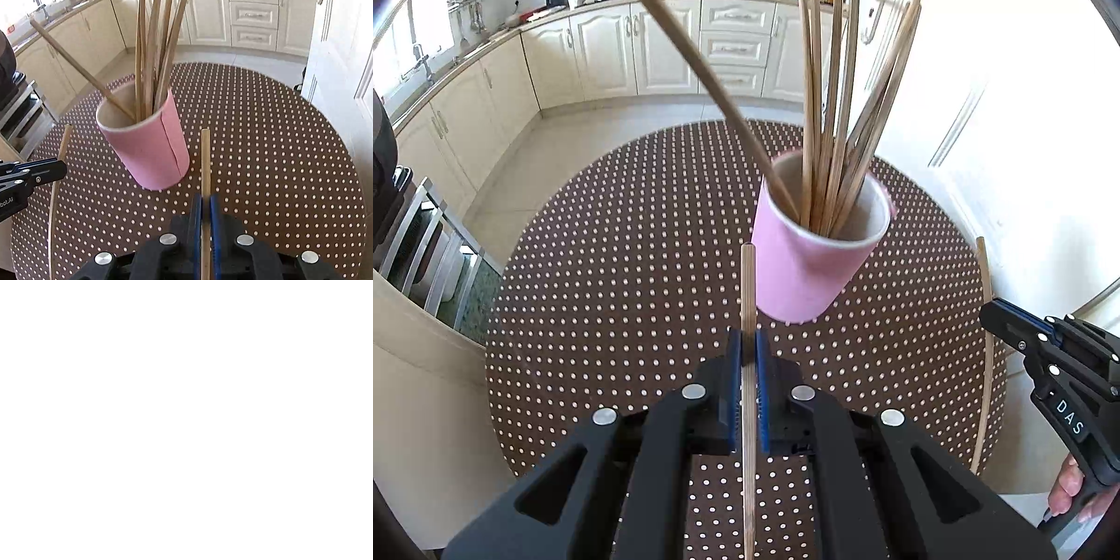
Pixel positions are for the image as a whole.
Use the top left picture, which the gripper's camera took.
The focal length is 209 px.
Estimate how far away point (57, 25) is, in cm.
112.3
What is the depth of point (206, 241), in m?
0.113
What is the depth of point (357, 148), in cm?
33.9
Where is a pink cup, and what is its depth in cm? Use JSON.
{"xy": [151, 154], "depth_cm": 22.5}
